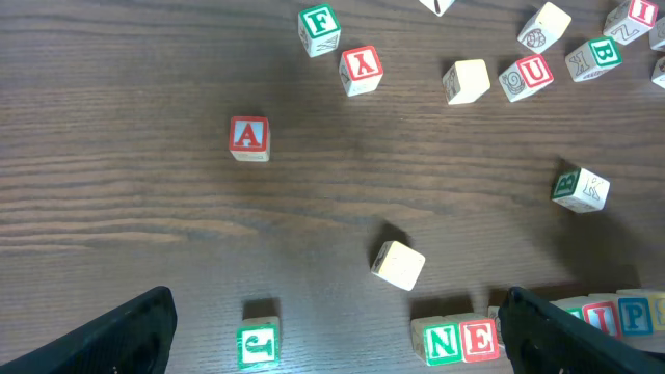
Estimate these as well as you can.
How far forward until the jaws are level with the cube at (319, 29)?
Close to 262mm.

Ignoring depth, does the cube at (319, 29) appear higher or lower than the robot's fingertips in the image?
The cube at (319, 29) is higher in the image.

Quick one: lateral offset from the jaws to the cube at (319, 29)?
Around 13mm left.

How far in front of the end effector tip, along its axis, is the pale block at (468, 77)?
251mm forward.

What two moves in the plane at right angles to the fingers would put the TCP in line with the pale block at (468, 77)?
Roughly 123mm right and 27mm up.

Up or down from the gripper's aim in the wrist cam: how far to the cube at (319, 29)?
I'd say 67mm up.

